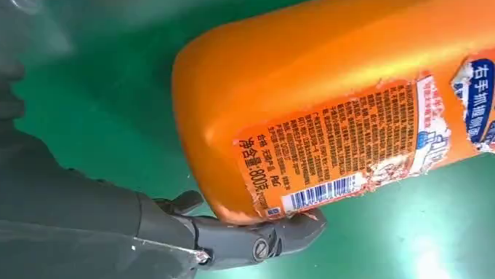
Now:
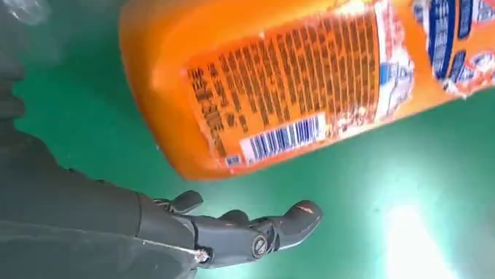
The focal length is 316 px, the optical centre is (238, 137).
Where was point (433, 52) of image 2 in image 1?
[470, 121]
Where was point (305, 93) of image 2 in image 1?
[346, 158]
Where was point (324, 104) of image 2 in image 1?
[362, 166]
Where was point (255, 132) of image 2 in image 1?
[296, 190]
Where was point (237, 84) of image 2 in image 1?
[284, 152]
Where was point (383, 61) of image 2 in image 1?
[421, 130]
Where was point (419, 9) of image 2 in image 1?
[459, 87]
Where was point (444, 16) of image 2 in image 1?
[483, 91]
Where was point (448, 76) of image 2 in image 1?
[483, 140]
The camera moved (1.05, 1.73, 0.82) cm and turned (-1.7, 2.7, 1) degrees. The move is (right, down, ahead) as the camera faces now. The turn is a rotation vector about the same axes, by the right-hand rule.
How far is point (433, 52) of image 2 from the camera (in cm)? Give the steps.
Match in image 1: (470, 121)
Lens distortion: small
Without the rotation = (470, 121) rotated by (1.7, -2.7, -1) degrees = (448, 108)
Shift in y = 108 - 52 = 56 px
Pixels from centre = 108 - 137 = -29 px
Depth = (focal length × move down - pixels from centre × move ahead) / shift = (316 × 1.73 - (-29) × 0.82) / 56 = (546.68 - (-23.78)) / 56 = 570.46 / 56 = 10.2 cm
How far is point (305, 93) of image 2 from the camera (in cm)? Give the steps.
Match in image 1: (346, 158)
Lens distortion: small
Without the rotation = (346, 158) rotated by (1.7, -2.7, -1) degrees = (330, 147)
Shift in y = 147 - 93 = 54 px
Pixels from centre = 147 - 137 = 10 px
Depth = (focal length × move down - pixels from centre × move ahead) / shift = (316 × 1.73 - 10 × 0.82) / 54 = (546.68 - 8.2) / 54 = 538.48 / 54 = 10.0 cm
